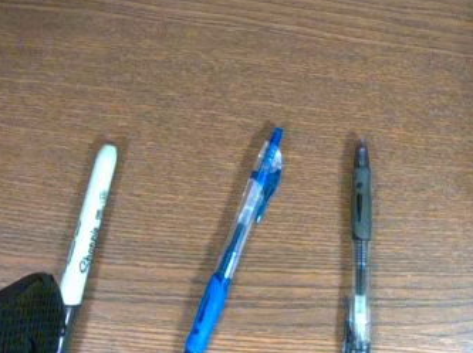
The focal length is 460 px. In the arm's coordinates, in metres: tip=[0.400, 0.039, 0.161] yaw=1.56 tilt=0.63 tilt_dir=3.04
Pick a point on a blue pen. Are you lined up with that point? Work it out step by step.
Blue pen: at (262, 185)
Where the gripper would land if it went straight down: (271, 243)
Gap right in the picture ≈ -0.006 m
Gap up in the picture ≈ 0.033 m
Picture right, in the arm's axes = (cos(yaw), sin(yaw)) = (cos(1.56), sin(1.56)) = (0.011, 1.000)
Picture up, in the arm's axes = (-sin(yaw), cos(yaw)) = (-1.000, 0.011)
Move = gap right × picture right + gap up × picture up = -0.006 × (0.011, 1.000) + 0.033 × (-1.000, 0.011) = (-0.033, -0.006) m
Goal = tip + move = (0.400, 0.039) + (-0.033, -0.006) = (0.367, 0.033) m
Distance to move = √((-0.033)² + (-0.006)²) = 0.034 m
Lined up (within 0.02 m)? 0.034 ≥ 0.02, so no
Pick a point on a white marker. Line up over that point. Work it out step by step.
White marker: at (73, 282)
Where the gripper would land if it went straight down: (271, 243)
Gap right in the picture ≈ -0.104 m
Gap up in the picture ≈ -0.020 m
Picture right, in the arm's axes = (cos(yaw), sin(yaw)) = (cos(1.56), sin(1.56)) = (0.011, 1.000)
Picture up, in the arm's axes = (-sin(yaw), cos(yaw)) = (-1.000, 0.011)
Move = gap right × picture right + gap up × picture up = -0.104 × (0.011, 1.000) + (-0.020) × (-1.000, 0.011) = (0.019, -0.104) m
Goal = tip + move = (0.400, 0.039) + (0.019, -0.104) = (0.419, -0.065) m
Distance to move = √(0.019² + (-0.104)²) = 0.106 m
Lined up before moving (within 0.02 m)? 0.106 ≥ 0.02, so no
